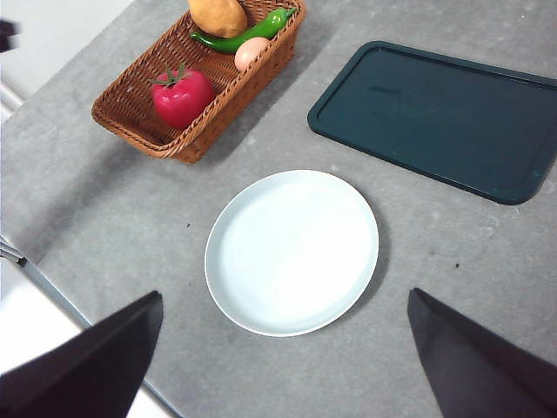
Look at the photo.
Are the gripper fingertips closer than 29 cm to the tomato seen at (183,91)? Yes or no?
no
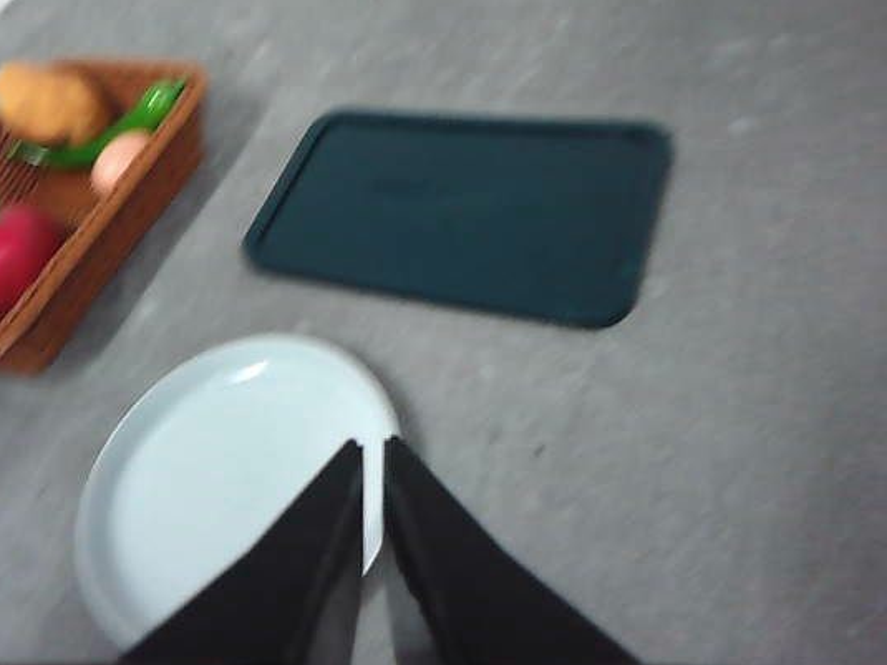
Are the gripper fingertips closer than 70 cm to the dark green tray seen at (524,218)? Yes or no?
yes
